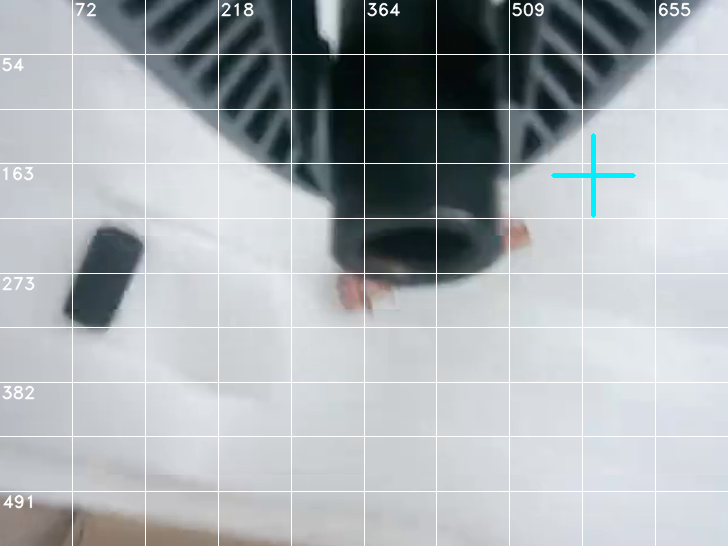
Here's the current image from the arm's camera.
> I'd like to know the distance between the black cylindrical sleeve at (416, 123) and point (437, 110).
0.2 inches.
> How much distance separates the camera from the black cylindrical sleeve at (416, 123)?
4.0 inches.
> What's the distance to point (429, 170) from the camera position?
3.9 inches.
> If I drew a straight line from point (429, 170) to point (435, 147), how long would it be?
0.2 inches.
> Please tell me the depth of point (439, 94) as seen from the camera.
4.1 inches.
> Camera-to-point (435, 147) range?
4.0 inches.
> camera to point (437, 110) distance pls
4.0 inches.
